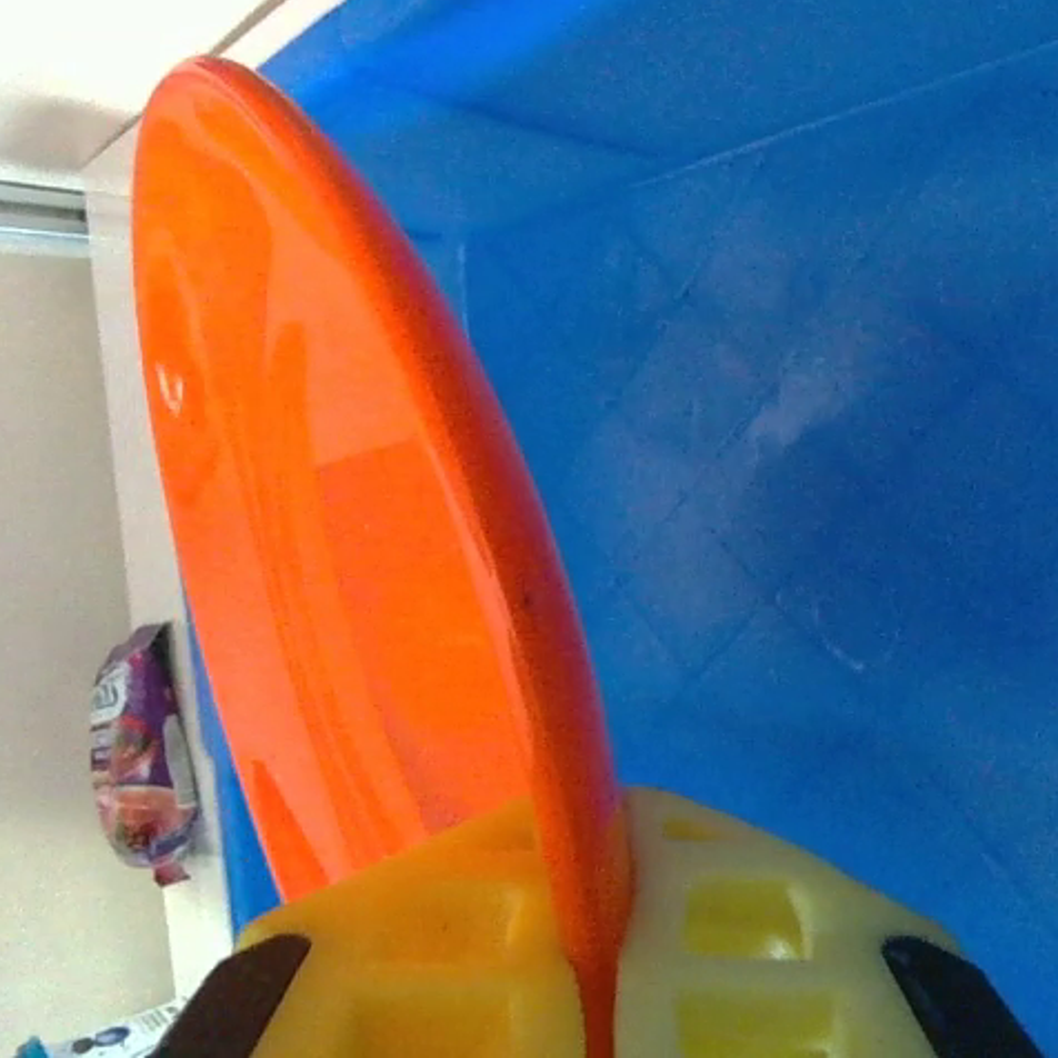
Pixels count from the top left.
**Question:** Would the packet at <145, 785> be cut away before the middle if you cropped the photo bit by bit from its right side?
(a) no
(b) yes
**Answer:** (a)

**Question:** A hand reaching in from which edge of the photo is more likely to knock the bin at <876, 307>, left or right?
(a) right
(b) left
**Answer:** (a)

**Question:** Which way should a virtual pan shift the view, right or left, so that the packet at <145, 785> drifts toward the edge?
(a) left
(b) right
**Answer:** (b)

